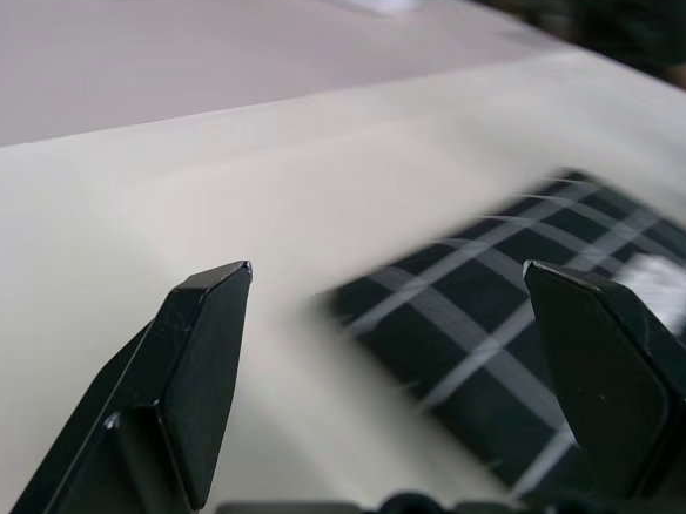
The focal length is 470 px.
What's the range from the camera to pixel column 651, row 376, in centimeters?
6.3

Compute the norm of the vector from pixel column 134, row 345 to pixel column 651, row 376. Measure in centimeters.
7.3

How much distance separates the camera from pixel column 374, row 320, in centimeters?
16.9

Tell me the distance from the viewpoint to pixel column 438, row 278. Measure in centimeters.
18.6

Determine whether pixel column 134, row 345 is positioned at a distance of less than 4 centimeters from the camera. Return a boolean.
false

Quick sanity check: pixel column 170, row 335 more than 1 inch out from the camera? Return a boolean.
true

